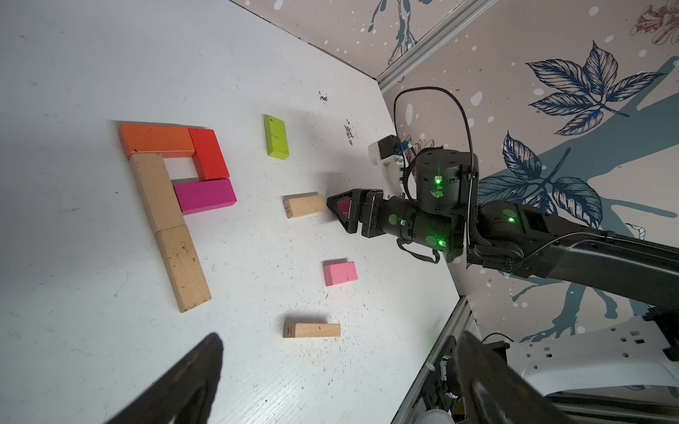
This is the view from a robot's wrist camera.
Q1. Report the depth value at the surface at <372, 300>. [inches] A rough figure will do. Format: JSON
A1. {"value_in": 17}

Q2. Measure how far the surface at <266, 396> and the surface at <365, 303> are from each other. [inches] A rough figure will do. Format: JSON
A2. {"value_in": 8}

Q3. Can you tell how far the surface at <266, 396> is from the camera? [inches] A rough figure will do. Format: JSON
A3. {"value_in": 10}

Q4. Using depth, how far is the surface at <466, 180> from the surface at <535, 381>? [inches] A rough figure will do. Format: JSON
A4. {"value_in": 14}

